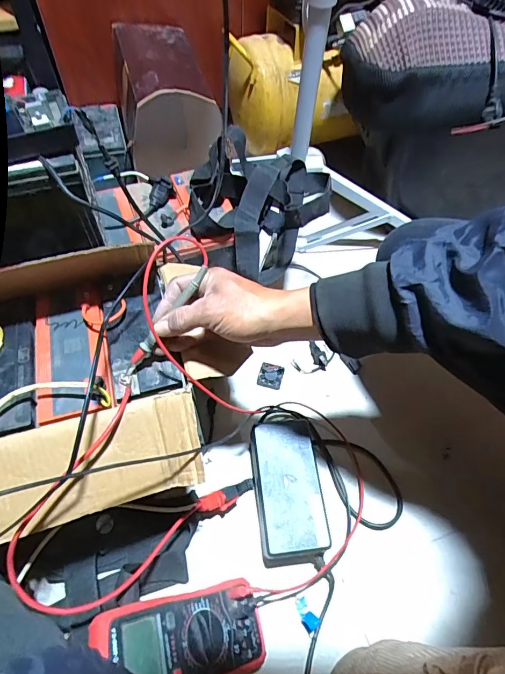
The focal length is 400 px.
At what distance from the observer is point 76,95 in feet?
2.698

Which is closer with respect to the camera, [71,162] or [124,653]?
[124,653]

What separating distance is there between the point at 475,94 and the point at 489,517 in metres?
0.601

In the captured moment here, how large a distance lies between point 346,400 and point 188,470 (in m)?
0.320

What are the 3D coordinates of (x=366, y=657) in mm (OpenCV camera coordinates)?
(122, 343, 427)

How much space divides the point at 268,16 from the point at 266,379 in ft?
2.145

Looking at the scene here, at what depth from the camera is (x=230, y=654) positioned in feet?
1.362

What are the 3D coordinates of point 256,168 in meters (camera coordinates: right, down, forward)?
(0.006, -0.257, 0.609)

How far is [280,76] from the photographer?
0.720 meters

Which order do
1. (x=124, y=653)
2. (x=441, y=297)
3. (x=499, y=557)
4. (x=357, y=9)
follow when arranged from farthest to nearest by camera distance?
(x=357, y=9) → (x=499, y=557) → (x=124, y=653) → (x=441, y=297)

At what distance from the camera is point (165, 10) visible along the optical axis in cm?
73.9

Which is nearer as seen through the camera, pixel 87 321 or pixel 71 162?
pixel 71 162

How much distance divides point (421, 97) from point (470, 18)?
0.119 meters

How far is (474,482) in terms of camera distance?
1.893 ft

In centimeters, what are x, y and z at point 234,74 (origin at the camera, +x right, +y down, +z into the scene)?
(-3.4, -48.8, 74.3)

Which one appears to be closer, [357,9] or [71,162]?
[71,162]

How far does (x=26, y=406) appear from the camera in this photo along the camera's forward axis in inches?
16.01

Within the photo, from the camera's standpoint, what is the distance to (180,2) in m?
0.713

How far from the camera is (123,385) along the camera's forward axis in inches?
16.68

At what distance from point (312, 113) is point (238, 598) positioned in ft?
2.691

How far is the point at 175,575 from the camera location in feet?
1.602

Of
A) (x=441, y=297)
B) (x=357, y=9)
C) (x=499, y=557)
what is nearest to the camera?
(x=441, y=297)

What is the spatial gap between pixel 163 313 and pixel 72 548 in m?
0.315
